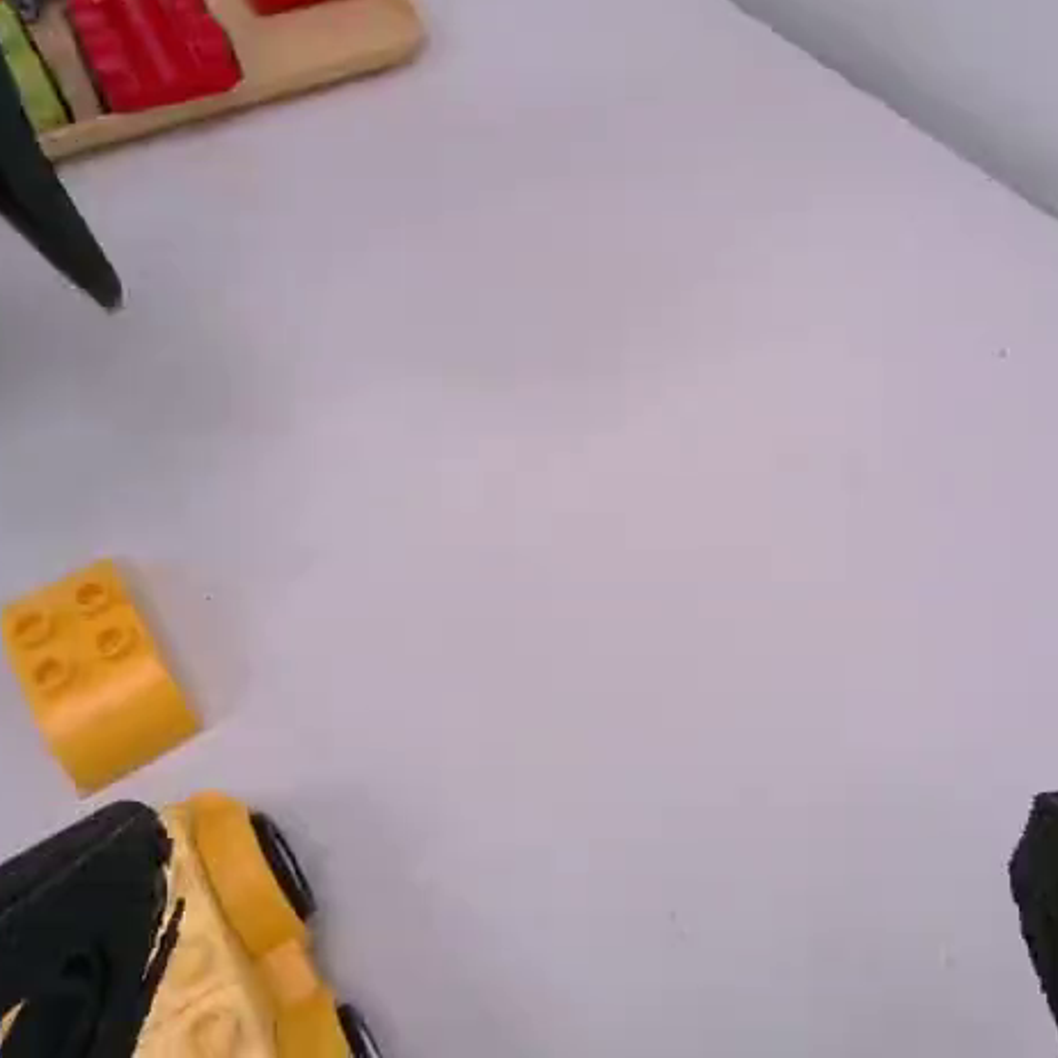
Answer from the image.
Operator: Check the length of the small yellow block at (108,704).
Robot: close to 2.1 inches
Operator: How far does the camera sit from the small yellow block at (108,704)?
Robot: That's 8.8 inches.
